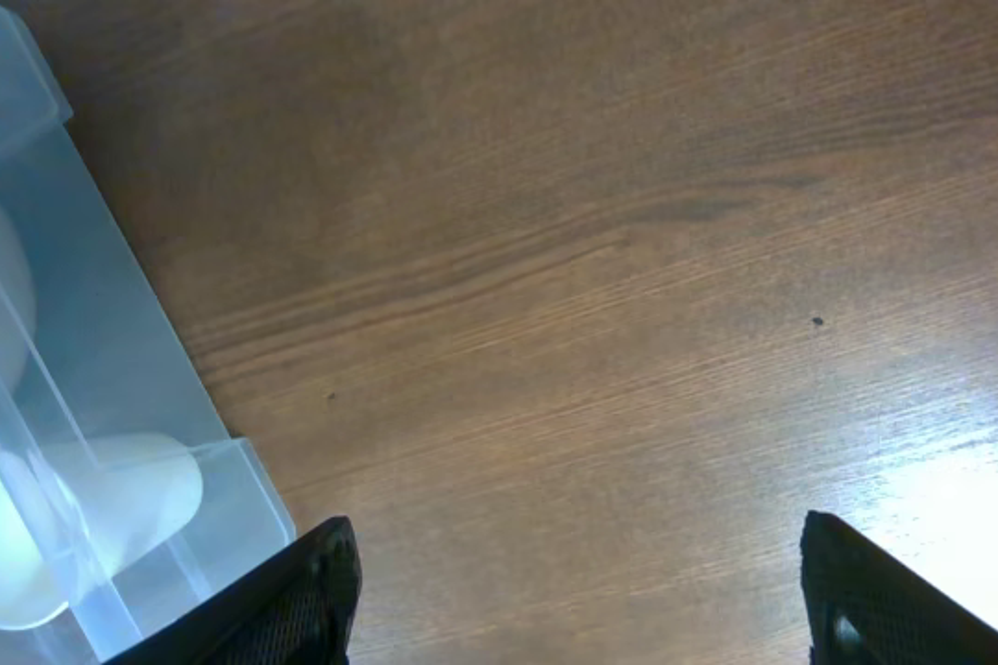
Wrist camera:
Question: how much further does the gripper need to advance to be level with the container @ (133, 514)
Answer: 5.9 inches

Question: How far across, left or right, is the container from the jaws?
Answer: left: 8.2 inches

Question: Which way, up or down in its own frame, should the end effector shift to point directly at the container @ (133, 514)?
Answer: down

